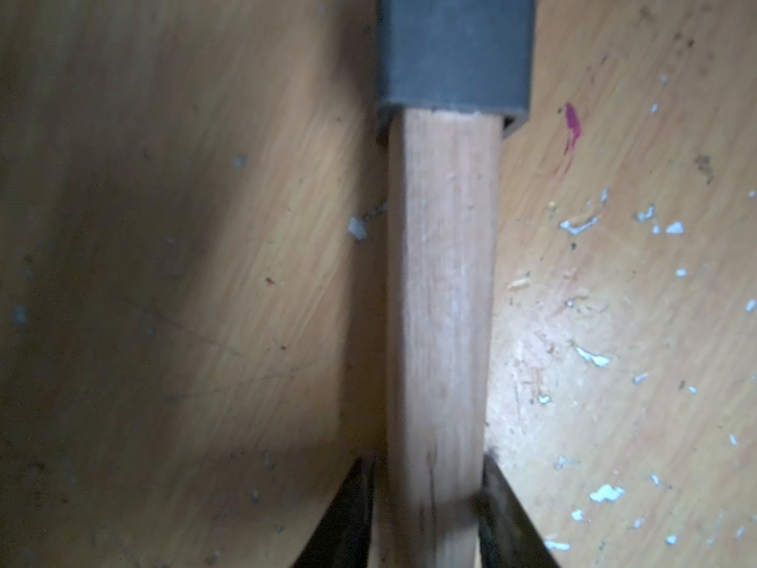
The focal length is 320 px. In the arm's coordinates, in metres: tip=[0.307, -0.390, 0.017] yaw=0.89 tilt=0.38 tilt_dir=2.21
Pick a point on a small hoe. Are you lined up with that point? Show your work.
Small hoe: pixel (445, 296)
Going straight down, the gripper lands at: (414, 469)
Gap right in the picture ≈ 0.005 m
Gap up in the picture ≈ 0.051 m
Picture right, in the arm's axes = (cos(yaw), sin(yaw)) = (cos(0.89), sin(0.89)) = (0.629, 0.777)
Picture up, in the arm's axes = (-sin(yaw), cos(yaw)) = (-0.777, 0.629)
Move = gap right × picture right + gap up × picture up = 0.005 × (0.629, 0.777) + 0.051 × (-0.777, 0.629) = (-0.036, 0.036) m
New position = tip + move = (0.307, -0.390) + (-0.036, 0.036) = (0.271, -0.354) m
Distance to move = √((-0.036)² + 0.036²) = 0.051 m
Lined up (within 0.02 m)? 0.051 ≥ 0.02, so no
